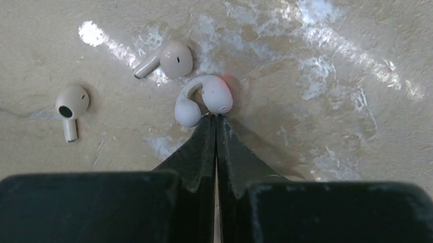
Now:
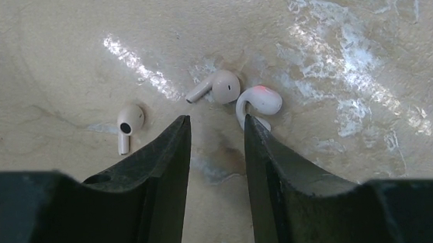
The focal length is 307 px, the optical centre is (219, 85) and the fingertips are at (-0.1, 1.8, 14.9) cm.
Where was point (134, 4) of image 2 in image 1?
out of view
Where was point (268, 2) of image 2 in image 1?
out of view
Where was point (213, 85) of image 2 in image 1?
[161, 58]
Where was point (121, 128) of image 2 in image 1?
[60, 112]
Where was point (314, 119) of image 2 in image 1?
[273, 83]
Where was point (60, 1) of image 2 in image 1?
out of view
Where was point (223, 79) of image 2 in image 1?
[171, 51]
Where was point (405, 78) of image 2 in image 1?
[369, 28]
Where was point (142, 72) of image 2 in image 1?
[82, 49]
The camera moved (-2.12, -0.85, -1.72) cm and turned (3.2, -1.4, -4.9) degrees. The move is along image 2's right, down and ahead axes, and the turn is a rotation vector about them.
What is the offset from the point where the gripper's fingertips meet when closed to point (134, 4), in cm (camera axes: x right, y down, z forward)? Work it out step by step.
Same point in image 1: out of view, so can't triangulate
Estimated depth ≈ 17.7 cm
Right of the camera = (x - centre x) * depth / focal length = (134 - 219) * 17.7 / 307 = -4.9 cm
Down from the camera = (y - centre y) * depth / focal length = (4 - 85) * 17.7 / 307 = -4.7 cm
From the fingertips = (right, down, depth) - fingertips = (-4.9, -4.7, 17.7) - (-0.1, 1.8, 14.9) = (-4.8, -6.5, 2.8) cm
Would closing now pinch that exact spot? no
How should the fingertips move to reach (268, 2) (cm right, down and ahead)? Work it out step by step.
Same point in image 1: out of view, so can't triangulate
Estimated depth ≈ 16.3 cm
Right of the camera = (x - centre x) * depth / focal length = (268 - 219) * 16.3 / 307 = 2.6 cm
Down from the camera = (y - centre y) * depth / focal length = (2 - 85) * 16.3 / 307 = -4.4 cm
From the fingertips = (right, down, depth) - fingertips = (2.6, -4.4, 16.3) - (-0.1, 1.8, 14.9) = (2.7, -6.2, 1.4) cm
Would closing now pinch that exact spot? no
